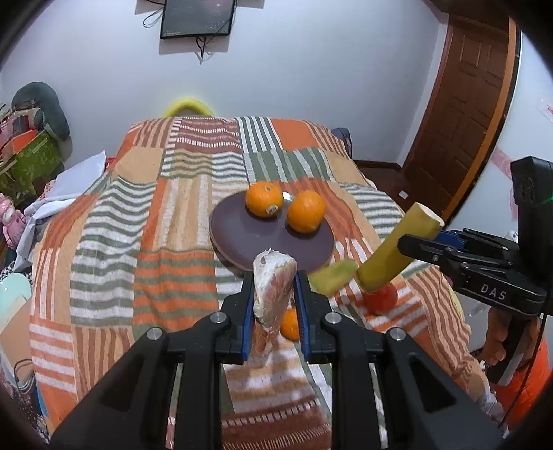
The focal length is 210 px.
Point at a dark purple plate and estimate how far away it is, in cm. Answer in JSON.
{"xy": [249, 238], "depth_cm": 31.2}
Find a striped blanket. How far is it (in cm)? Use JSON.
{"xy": [144, 214], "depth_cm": 29.8}
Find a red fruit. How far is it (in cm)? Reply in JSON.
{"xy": [381, 300], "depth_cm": 24.7}
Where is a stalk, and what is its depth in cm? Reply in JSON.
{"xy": [393, 252], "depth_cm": 17.0}
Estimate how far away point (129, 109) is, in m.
0.927
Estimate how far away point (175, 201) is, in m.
0.340
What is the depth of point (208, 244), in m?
0.285
